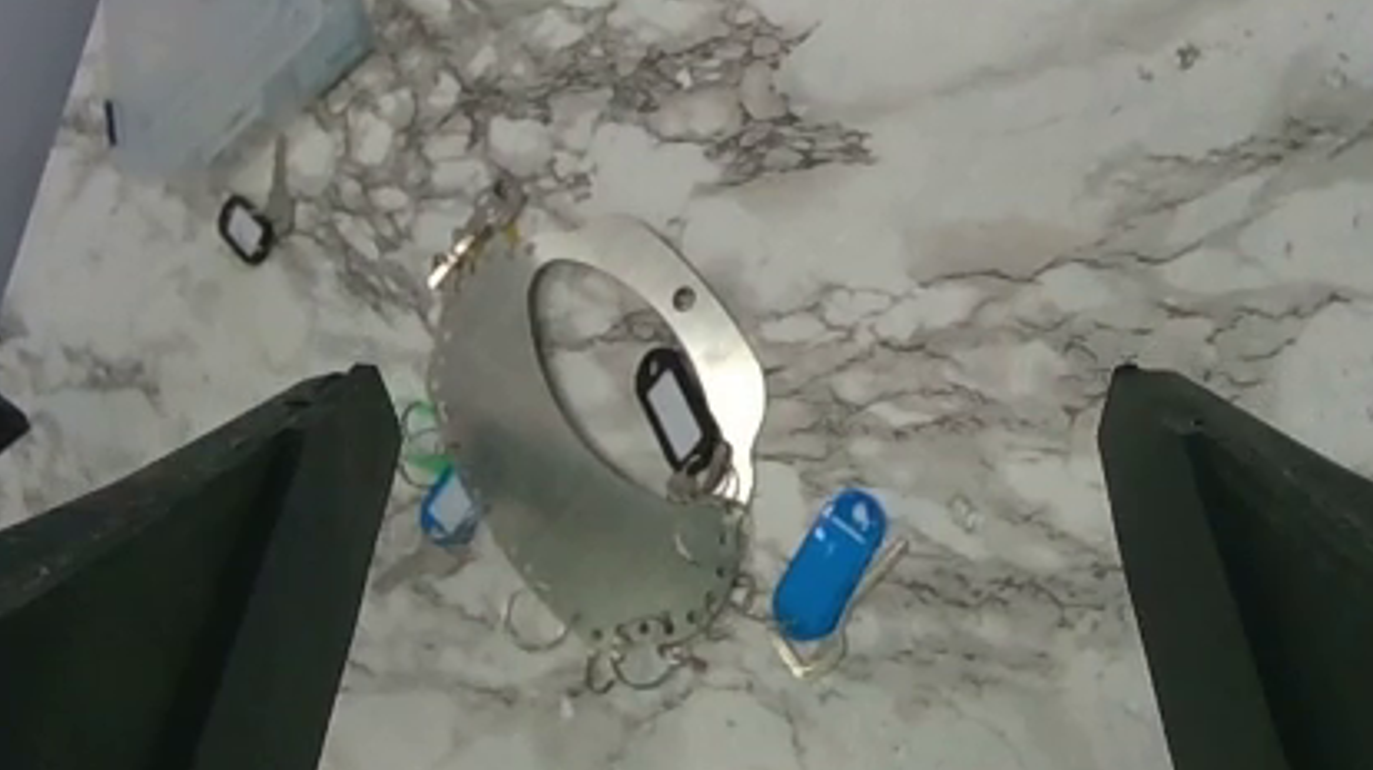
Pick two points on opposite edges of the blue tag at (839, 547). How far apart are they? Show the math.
Real size ≈ 4.9 cm
Edge pixels: (791, 639), (868, 492)
Size in the image = √((868 − 791)² + (639 − 492)²) = 166 px
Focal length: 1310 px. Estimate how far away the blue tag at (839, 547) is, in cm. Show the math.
Depth = focal length × real size / size in the image = 1310 × 4.9 / 166 = 38.7 cm
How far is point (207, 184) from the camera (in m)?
0.636
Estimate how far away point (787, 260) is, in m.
0.430
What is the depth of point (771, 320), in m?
0.428
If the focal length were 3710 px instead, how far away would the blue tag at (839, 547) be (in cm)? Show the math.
Depth = focal length × real size / size in the image = 3710 × 4.9 / 166 = 109.5 cm
